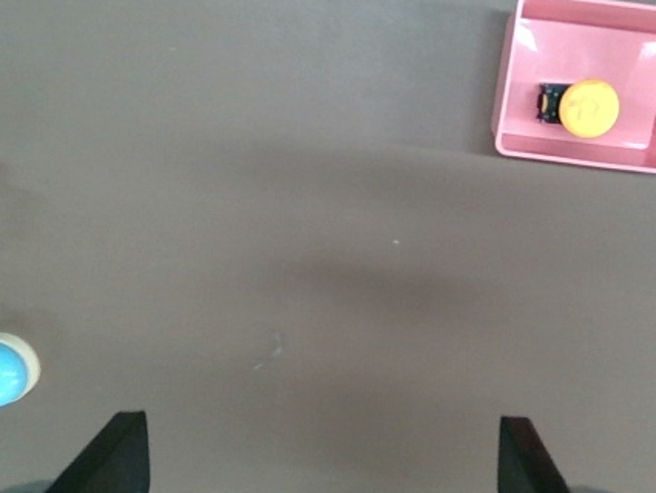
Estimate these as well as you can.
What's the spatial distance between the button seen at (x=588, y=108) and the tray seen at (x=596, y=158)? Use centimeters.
About 5.3 cm, straight-line.

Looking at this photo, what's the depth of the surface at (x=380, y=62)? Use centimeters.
Close to 46.0 cm.

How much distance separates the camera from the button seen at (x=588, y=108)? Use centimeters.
37.7 cm, roughly.

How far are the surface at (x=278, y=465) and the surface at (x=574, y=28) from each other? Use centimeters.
Straight line: 45.8 cm.

